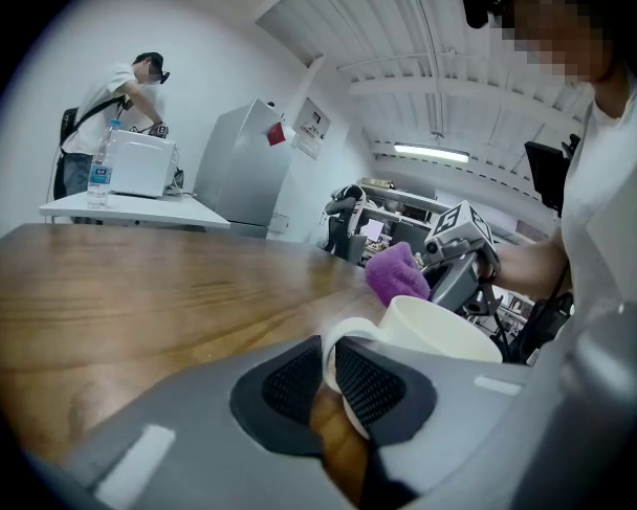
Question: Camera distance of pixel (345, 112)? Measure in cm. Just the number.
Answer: 193.7

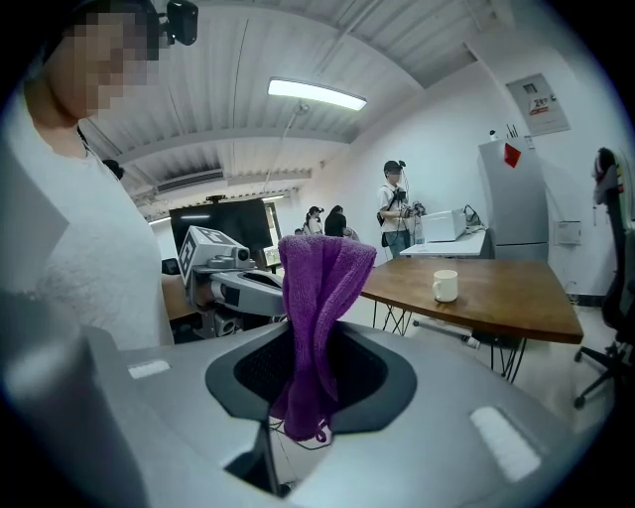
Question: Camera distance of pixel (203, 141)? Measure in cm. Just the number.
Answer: 166.0

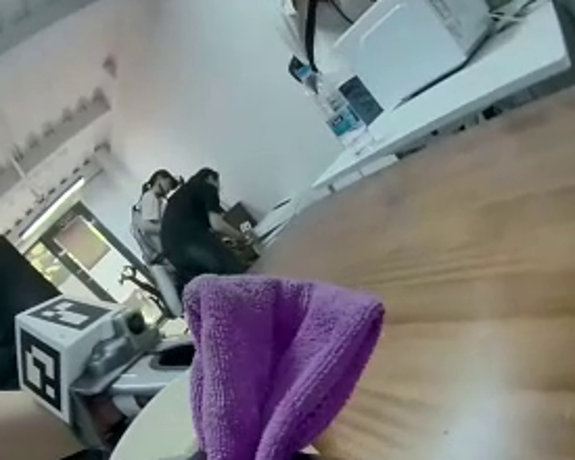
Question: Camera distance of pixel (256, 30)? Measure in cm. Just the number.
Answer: 208.8

